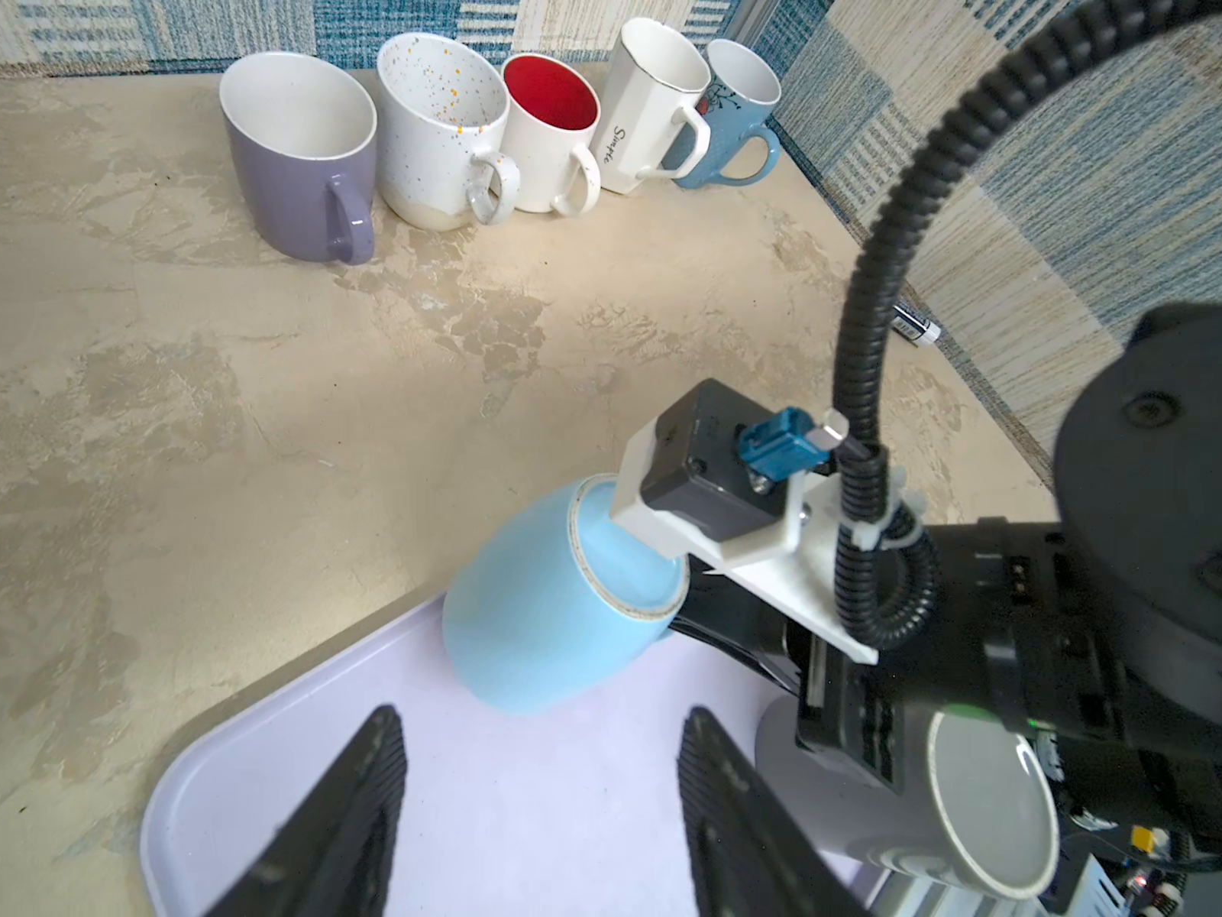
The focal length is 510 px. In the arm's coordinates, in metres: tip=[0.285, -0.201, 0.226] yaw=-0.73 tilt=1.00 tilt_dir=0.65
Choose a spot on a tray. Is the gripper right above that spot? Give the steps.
Tray: at (543, 816)
Going straight down, the gripper lands at: (423, 747)
Gap right in the image ≈ 0.066 m
Gap up in the image ≈ -0.031 m
Image right, in the arm's axes = (cos(yaw), sin(yaw)) = (cos(-0.73), sin(-0.73)) = (0.745, -0.667)
Image up, in the arm's axes = (-sin(yaw), cos(yaw)) = (0.667, 0.745)
Move = gap right × image right + gap up × image up = 0.066 × (0.745, -0.667) + (-0.031) × (0.667, 0.745) = (0.028, -0.067) m
New position = tip + move = (0.285, -0.201) + (0.028, -0.067) = (0.313, -0.268) m
Length of the move = √(0.028² + (-0.067)²) = 0.073 m
Lined up (within 0.02 m)? 0.073 ≥ 0.02, so no
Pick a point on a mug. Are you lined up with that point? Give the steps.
Mug: at (299, 109)
Going straight down, the gripper lands at: (423, 747)
Gap right in the image ≈ -0.128 m
Gap up in the image ≈ 0.350 m
Image right, in the arm's axes = (cos(yaw), sin(yaw)) = (cos(-0.73), sin(-0.73)) = (0.745, -0.667)
Image up, in the arm's axes = (-sin(yaw), cos(yaw)) = (0.667, 0.745)
Move = gap right × image right + gap up × image up = -0.128 × (0.745, -0.667) + 0.350 × (0.667, 0.745) = (0.138, 0.346) m
New position = tip + move = (0.285, -0.201) + (0.138, 0.346) = (0.423, 0.145) m
Length of the move = √(0.138² + 0.346²) = 0.373 m
Lined up (within 0.02 m)? 0.373 ≥ 0.02, so no
